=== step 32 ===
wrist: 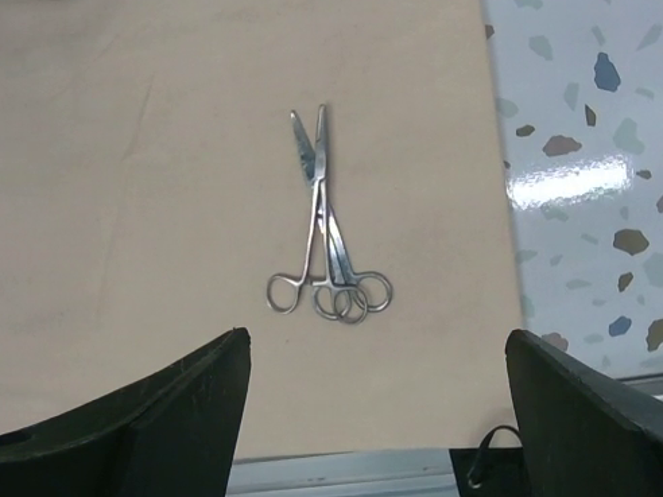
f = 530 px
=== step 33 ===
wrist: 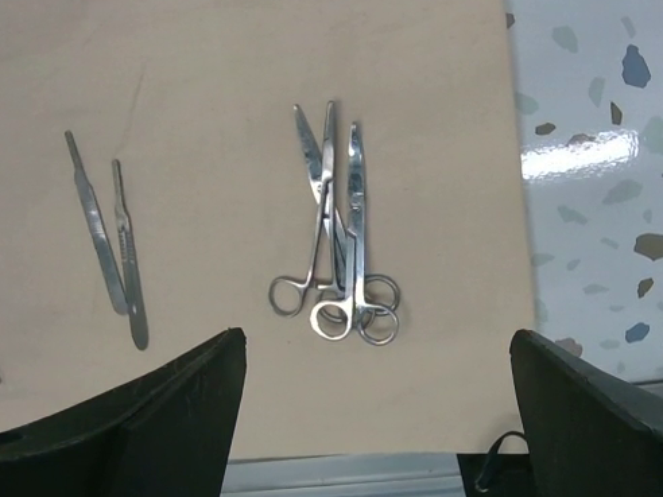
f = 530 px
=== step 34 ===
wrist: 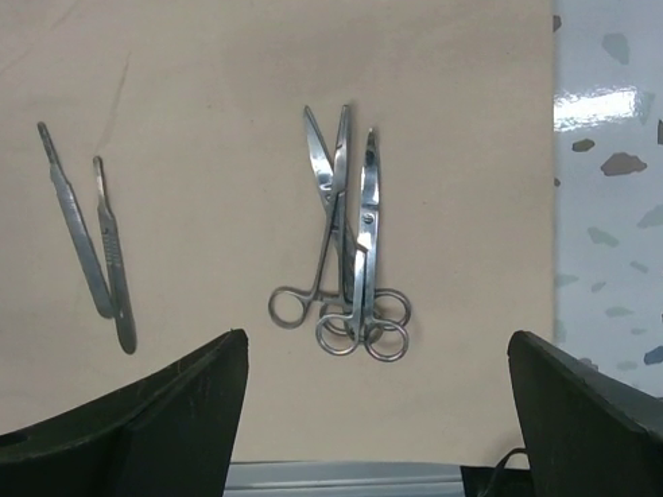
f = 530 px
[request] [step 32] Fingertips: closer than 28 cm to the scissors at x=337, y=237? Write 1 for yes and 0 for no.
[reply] 1
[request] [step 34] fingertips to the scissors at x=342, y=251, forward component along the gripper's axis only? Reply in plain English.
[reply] It's 11.8 cm.
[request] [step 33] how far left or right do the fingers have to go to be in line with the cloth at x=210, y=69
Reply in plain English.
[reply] Best guess: 9.4 cm left.
